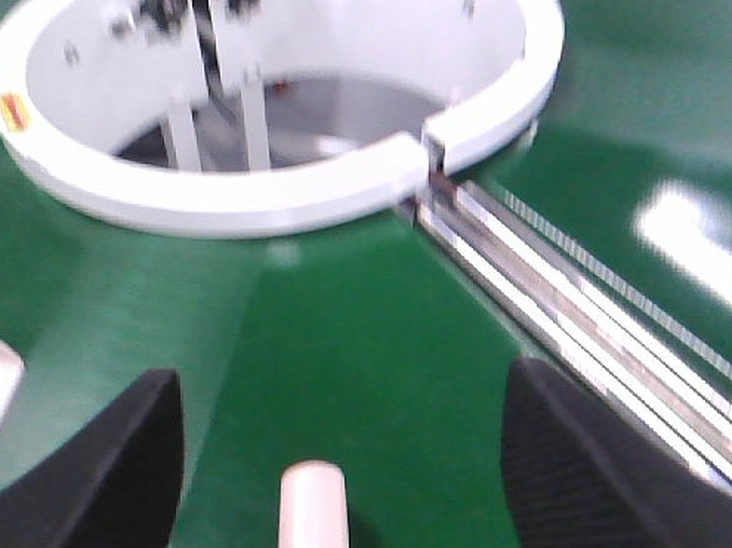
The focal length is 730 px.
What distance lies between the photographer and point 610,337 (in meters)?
0.579

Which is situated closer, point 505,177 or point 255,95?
point 505,177

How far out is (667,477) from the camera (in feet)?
0.281

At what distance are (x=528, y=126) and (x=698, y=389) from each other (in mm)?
335

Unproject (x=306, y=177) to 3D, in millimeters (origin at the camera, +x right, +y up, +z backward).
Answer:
(-52, 85, -639)

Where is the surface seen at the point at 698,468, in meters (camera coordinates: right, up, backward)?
(0.220, -0.129, -0.505)

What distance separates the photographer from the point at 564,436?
0.311 ft

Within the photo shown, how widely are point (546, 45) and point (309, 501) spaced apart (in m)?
0.584

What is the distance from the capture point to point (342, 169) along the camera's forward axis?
65.0 centimetres

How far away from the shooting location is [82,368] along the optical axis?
21.67 inches

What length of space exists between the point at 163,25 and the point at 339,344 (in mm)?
635

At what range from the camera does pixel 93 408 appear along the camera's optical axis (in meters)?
0.528

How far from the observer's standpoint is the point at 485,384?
54.8 cm

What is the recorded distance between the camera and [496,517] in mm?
480

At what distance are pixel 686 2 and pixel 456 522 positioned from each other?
789 mm

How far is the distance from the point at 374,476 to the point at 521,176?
0.352m

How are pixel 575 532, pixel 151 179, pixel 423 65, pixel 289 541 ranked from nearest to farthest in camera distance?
pixel 575 532, pixel 289 541, pixel 151 179, pixel 423 65

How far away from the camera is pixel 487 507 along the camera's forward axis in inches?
19.07

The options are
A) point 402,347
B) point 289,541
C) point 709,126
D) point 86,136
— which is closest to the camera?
point 289,541

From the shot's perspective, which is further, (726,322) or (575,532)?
(726,322)

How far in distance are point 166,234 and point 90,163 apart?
3.82 inches

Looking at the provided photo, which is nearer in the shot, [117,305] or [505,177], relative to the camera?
[117,305]

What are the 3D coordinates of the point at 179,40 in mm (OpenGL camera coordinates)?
(-268, 337, -1027)
